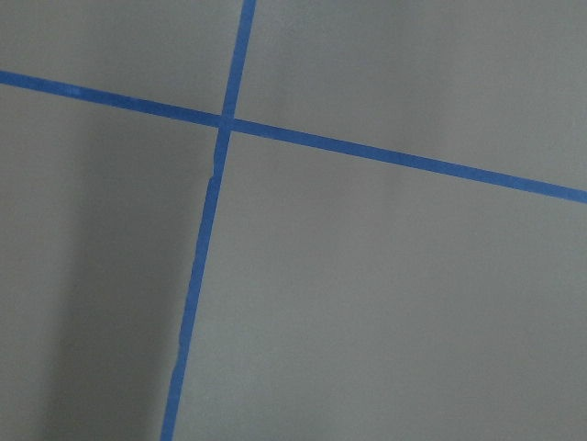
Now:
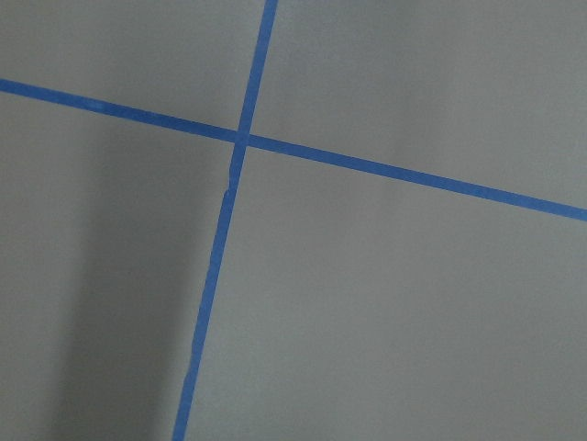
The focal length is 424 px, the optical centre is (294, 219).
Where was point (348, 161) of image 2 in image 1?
[337, 145]
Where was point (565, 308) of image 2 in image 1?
[563, 293]
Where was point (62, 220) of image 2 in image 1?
[42, 211]
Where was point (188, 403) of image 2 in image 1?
[177, 397]
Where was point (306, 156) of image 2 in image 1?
[294, 141]
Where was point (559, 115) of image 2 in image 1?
[556, 93]
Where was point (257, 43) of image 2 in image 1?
[240, 23]
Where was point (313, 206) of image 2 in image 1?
[301, 192]
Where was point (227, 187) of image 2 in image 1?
[212, 174]
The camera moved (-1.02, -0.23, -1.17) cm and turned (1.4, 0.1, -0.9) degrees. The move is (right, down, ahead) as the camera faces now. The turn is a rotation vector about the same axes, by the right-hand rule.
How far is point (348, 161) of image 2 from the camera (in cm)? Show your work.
Match in image 1: (337, 145)
Lens distortion: small
Corrected for the turn = (337, 145) rotated by (-1.4, -0.1, 0.9) degrees = (337, 156)
Disparity in x = 337 − 348 = -11 px
Pixels from centre = 337 − 294 = 43 px
Depth = (focal length × move right − pixels from centre × move ahead) / disparity = (424 × (-1.02) − 43 × (-1.17)) / (-11) = (-432.48 − (-50.31)) / (-11) = -382.17 / (-11) = 34.7 cm
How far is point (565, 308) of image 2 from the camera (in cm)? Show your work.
Match in image 1: (563, 293)
Lens distortion: small
Corrected for the turn = (563, 293) rotated by (-1.4, -0.1, 0.9) degrees = (562, 308)
Disparity in x = 562 − 565 = -3 px, too small to triangulate
Depth ≈ 37.2 cm
